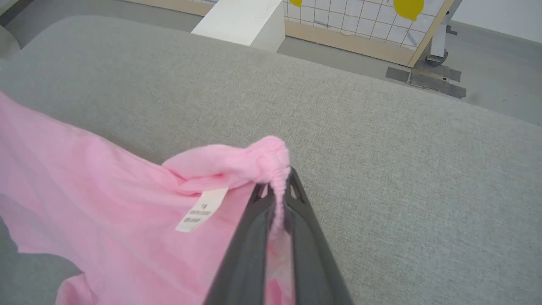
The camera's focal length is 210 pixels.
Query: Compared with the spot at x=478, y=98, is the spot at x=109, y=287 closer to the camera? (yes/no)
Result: Yes
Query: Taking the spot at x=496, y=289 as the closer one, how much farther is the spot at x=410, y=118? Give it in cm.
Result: 7.5 cm
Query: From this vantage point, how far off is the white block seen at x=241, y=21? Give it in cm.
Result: 65.6 cm
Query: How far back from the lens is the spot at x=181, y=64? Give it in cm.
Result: 29.6 cm
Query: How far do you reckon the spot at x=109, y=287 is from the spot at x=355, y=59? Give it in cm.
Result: 83.1 cm
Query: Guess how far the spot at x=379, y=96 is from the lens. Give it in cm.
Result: 25.3 cm
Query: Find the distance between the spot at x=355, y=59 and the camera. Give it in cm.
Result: 73.2 cm
